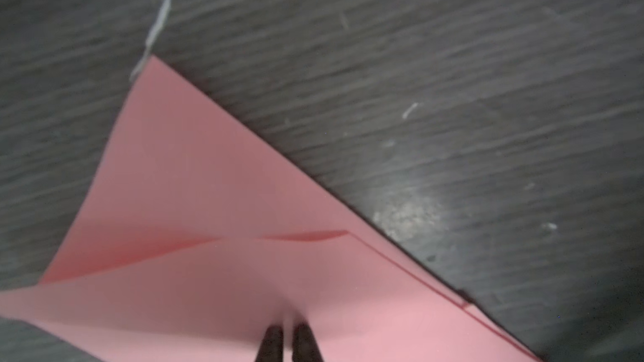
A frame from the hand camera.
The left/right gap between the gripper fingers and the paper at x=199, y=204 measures 22 mm to the left.
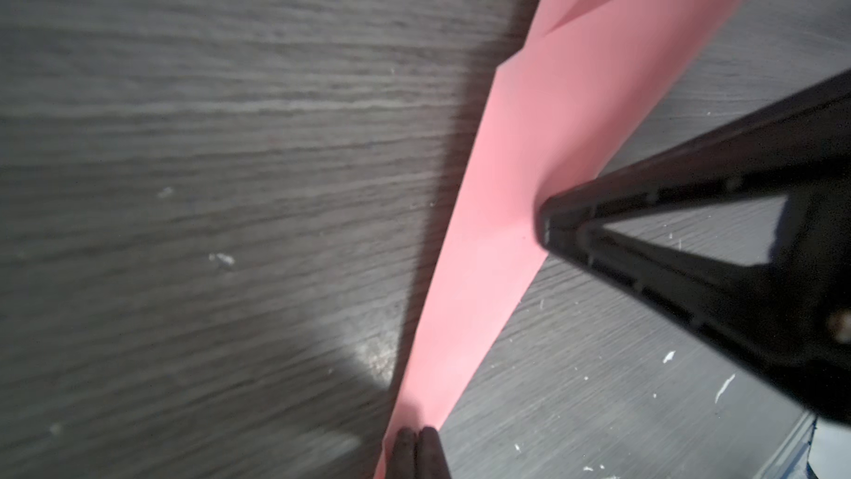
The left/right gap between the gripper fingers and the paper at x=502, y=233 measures 29 mm to the right.
